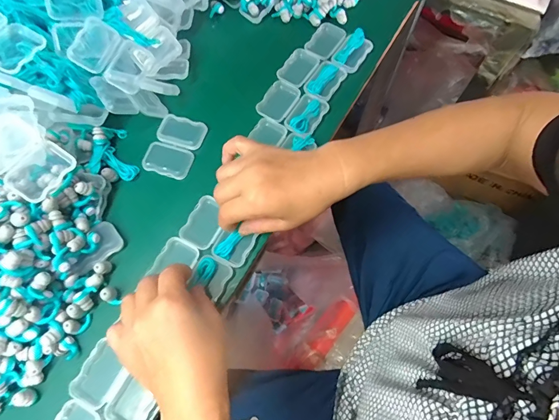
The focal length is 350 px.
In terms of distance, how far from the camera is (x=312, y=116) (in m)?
0.43

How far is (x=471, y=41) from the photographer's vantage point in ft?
2.35

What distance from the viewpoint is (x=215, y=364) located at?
271 mm

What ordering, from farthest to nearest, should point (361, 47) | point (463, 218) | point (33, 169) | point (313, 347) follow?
point (463, 218), point (313, 347), point (361, 47), point (33, 169)

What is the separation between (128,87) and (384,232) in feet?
1.30

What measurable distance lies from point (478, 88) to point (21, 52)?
0.83 meters

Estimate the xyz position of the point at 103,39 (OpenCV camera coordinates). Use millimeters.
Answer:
(-201, -195, 405)

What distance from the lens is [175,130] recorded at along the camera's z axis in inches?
16.60

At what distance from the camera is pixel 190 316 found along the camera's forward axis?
0.28m

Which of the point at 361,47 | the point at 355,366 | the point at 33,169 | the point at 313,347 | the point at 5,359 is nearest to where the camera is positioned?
the point at 5,359

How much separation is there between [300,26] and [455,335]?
433 mm

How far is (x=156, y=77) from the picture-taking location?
16.98 inches

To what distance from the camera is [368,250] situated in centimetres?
55.2

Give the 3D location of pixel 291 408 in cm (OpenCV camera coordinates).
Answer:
(1.6, 26.6, 47.5)

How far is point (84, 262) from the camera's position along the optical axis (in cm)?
35.9

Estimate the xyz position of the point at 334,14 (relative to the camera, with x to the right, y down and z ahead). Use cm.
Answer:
(7.7, -27.2, 49.3)

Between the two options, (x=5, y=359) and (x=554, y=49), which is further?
(x=554, y=49)

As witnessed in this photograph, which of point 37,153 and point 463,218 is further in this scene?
point 463,218

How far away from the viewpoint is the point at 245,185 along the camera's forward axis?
31.3 centimetres

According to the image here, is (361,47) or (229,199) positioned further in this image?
(361,47)

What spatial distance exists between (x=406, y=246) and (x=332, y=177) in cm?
26.9

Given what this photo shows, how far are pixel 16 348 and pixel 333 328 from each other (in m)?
0.43

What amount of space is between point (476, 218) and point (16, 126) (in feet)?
3.60
